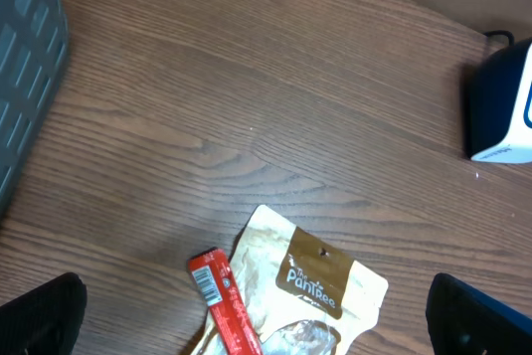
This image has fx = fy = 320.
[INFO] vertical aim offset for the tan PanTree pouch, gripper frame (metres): 0.15 down
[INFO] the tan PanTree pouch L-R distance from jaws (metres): 0.06 to the right
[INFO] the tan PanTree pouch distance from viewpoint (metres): 0.29
